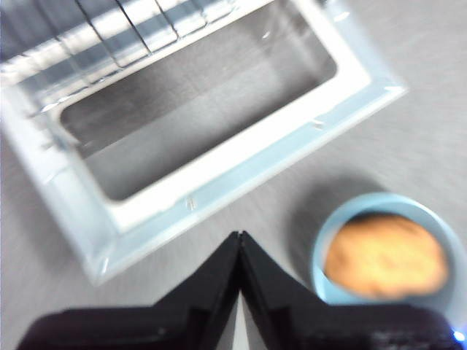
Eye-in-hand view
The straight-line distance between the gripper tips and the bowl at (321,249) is seventeen centimetres.
